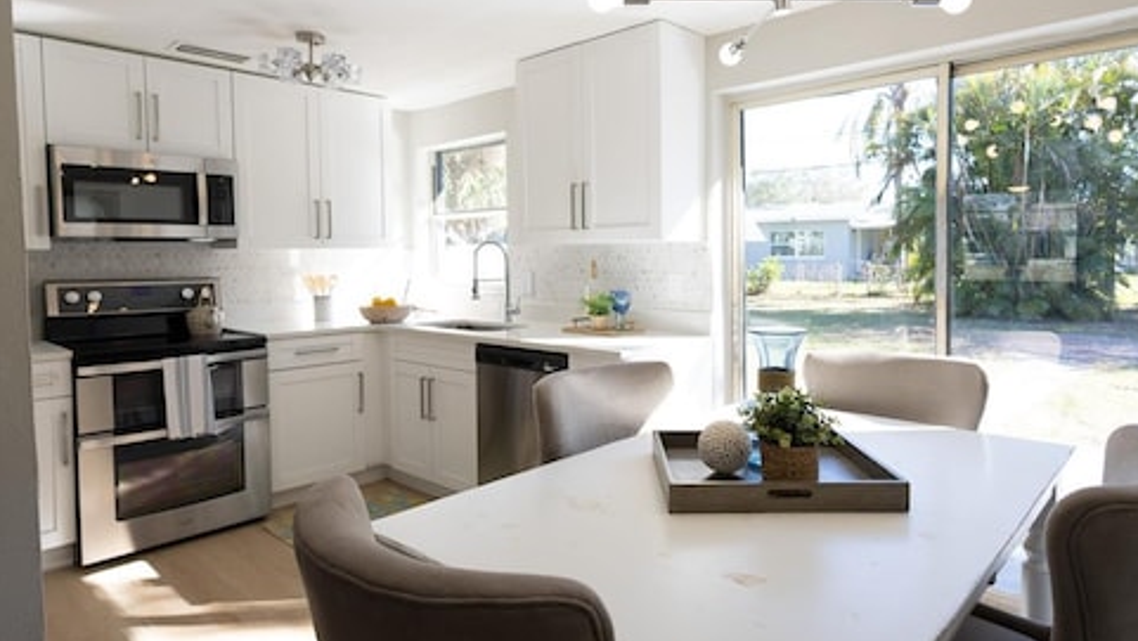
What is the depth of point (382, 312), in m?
4.047
